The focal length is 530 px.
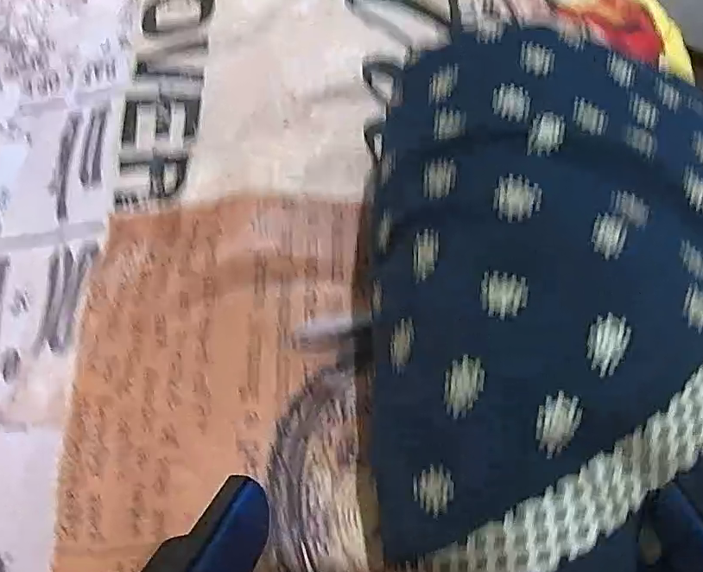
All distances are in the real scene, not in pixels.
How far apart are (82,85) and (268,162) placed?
119 mm

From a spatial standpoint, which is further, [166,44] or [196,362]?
[166,44]

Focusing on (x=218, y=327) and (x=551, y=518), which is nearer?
(x=551, y=518)

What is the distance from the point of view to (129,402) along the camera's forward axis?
18.0cm

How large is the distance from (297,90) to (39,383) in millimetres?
173

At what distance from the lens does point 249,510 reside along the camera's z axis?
10.0cm

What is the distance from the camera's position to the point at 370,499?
15.9 centimetres

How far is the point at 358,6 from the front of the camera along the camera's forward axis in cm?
25.4

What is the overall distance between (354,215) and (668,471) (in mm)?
165

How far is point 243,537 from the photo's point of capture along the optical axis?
0.10m

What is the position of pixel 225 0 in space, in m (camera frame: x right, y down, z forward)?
(-0.072, -0.149, 0.245)

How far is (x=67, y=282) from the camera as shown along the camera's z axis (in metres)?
0.20

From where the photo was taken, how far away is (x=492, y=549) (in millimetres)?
96

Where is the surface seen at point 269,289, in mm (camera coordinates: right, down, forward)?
(-33, 1, 212)

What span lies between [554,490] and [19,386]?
19.9 cm

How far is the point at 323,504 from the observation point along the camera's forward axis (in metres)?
0.16

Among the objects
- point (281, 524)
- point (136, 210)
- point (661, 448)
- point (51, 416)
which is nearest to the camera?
point (661, 448)

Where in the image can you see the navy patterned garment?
(582, 336)
